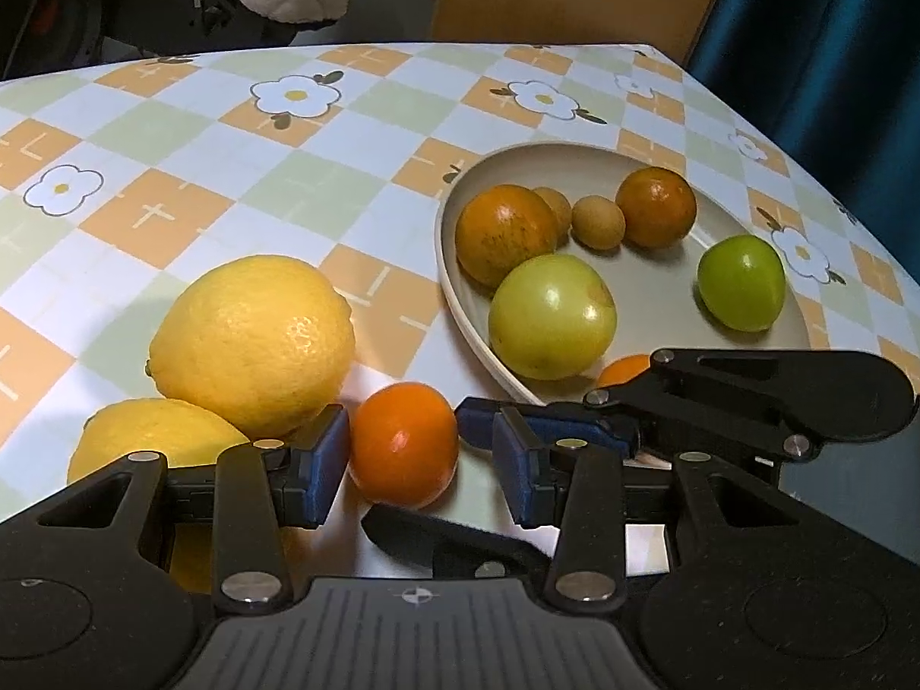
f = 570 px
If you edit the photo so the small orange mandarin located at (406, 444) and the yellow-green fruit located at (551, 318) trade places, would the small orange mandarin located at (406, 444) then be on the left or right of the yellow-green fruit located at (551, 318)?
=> right
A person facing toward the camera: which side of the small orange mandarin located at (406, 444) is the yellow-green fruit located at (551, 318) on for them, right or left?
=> left
